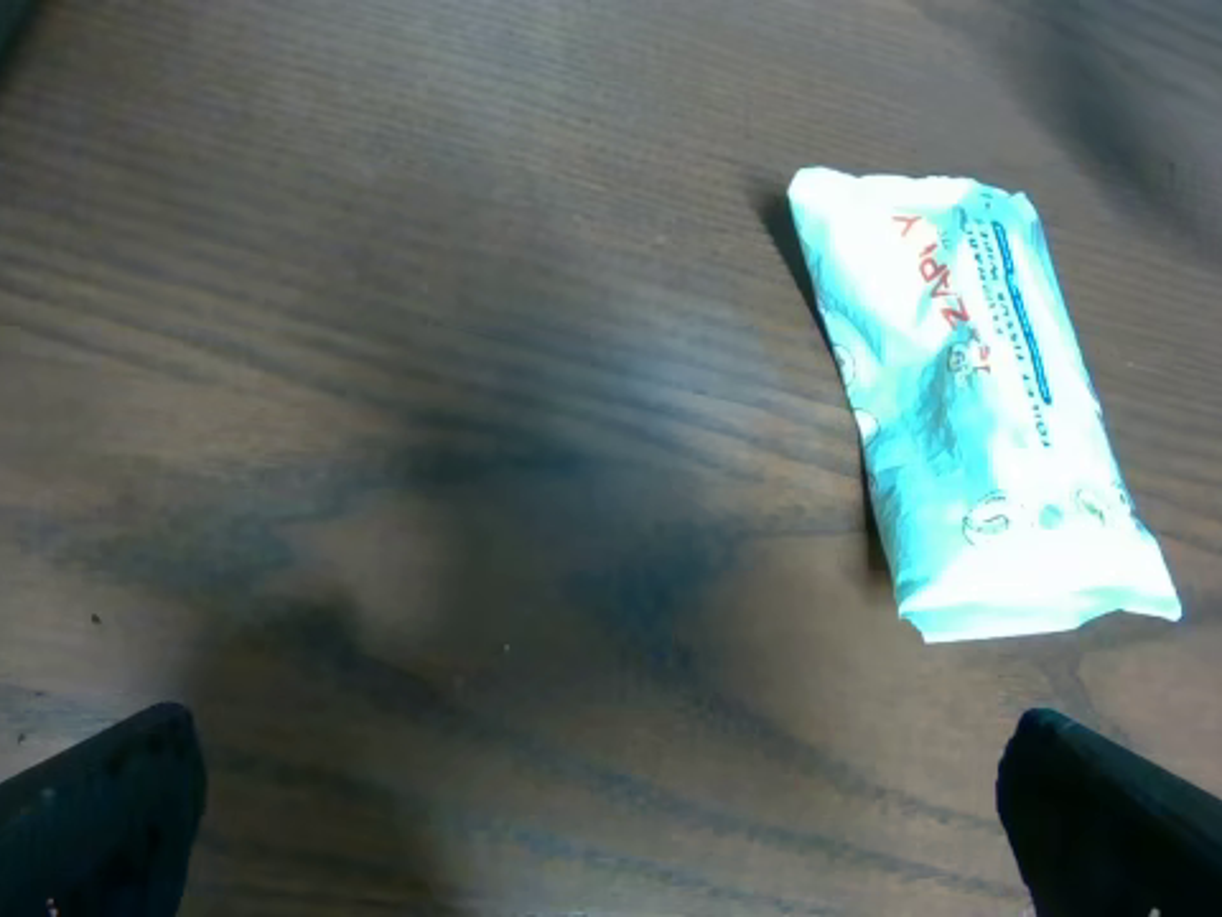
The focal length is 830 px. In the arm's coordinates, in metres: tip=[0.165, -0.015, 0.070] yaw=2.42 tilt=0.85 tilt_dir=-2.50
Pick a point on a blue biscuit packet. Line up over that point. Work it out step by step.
Blue biscuit packet: pixel (1024, 551)
Where the gripper would land: (498, 763)
Error right in the image ≈ 0.109 m
Error up in the image ≈ 0.044 m
Image right, in the arm's axes = (cos(yaw), sin(yaw)) = (cos(2.42), sin(2.42)) = (-0.751, 0.661)
Image up, in the arm's axes = (-sin(yaw), cos(yaw)) = (-0.661, -0.751)
Move = error right × image right + error up × image up = 0.109 × (-0.751, 0.661) + 0.044 × (-0.661, -0.751) = (-0.111, 0.039) m
Target = tip + move = (0.165, -0.015) + (-0.111, 0.039) = (0.054, 0.024) m
Distance to move = √((-0.111)² + 0.039²) = 0.118 m
Already lined up (within 0.02 m)? 0.118 ≥ 0.02, so no
